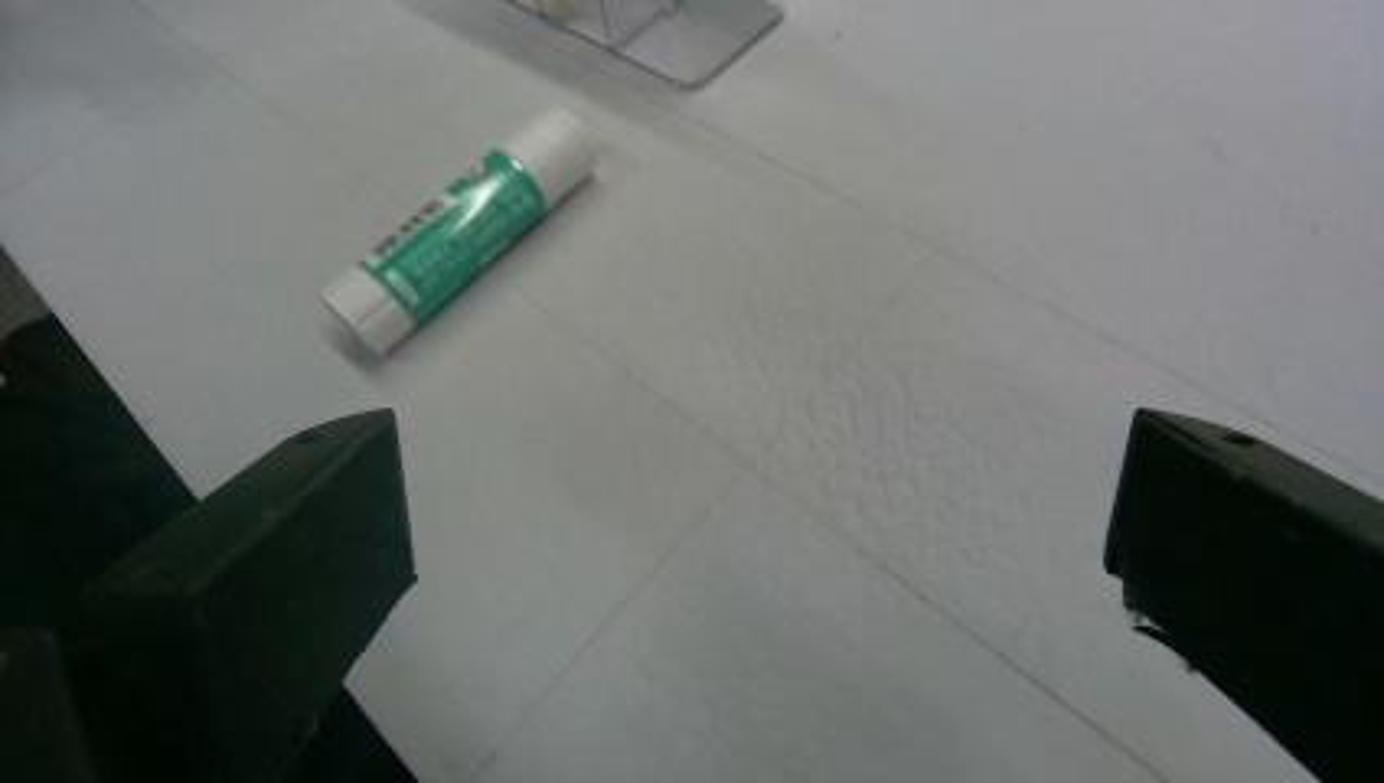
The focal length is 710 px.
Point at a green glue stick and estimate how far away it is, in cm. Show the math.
Position in the image: (386, 295)
Edges: (350, 326), (581, 129)
Apparent span = √((581 - 350)² + (326 - 129)²) = 304 px
True span ≈ 9.5 cm
Depth = focal length · true span / apparent span = 710 · 9.5 / 304 = 22.2 cm
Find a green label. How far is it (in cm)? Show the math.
Position in the image: (458, 233)
Edges: (390, 291), (526, 175)
Apparent span = √((526 - 390)² + (291 - 175)²) = 179 px
True span ≈ 5.5 cm
Depth = focal length · true span / apparent span = 710 · 5.5 / 179 = 21.8 cm
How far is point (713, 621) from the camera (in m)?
0.17
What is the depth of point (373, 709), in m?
0.17
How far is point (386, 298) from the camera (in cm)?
20.5
